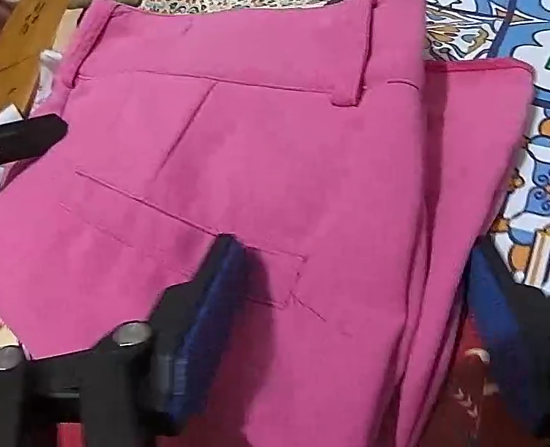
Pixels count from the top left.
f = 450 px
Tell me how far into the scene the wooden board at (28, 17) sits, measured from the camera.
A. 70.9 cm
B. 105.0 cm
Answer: A
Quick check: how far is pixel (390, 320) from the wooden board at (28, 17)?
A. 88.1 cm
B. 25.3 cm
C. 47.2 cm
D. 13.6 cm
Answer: A
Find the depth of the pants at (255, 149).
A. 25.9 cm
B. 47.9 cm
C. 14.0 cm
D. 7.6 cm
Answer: C
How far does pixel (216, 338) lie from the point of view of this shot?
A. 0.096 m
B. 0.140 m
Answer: A
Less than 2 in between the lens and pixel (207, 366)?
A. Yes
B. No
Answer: B
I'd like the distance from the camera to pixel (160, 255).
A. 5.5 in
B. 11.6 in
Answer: A
